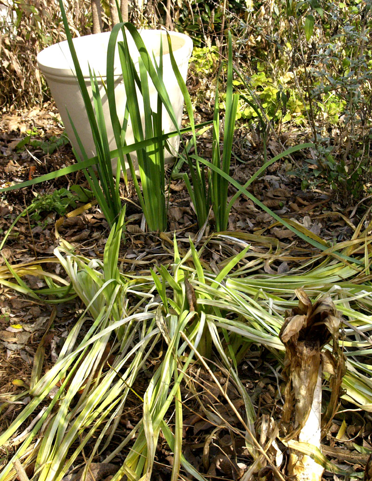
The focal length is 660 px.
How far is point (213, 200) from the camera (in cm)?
142.2
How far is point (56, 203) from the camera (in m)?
1.61
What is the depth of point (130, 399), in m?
1.23
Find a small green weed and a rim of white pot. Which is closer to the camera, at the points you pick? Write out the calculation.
Small green weed: pixel (58, 201), depth ≈ 162.4 cm
Rim of white pot: pixel (98, 52), depth ≈ 178.8 cm
Depths: 162.4 < 178.8
Closer to the camera: small green weed
